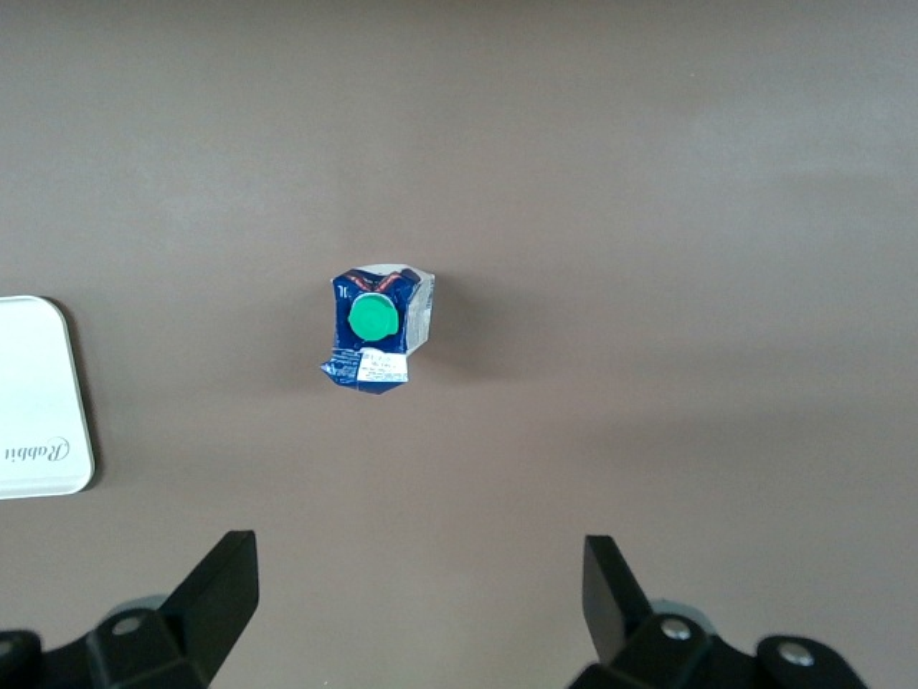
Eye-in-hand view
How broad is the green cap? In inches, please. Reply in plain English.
The span of the green cap from edge to edge is 1.3 inches.

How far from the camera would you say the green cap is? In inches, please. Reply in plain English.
The photo places the green cap at a depth of 15.1 inches.

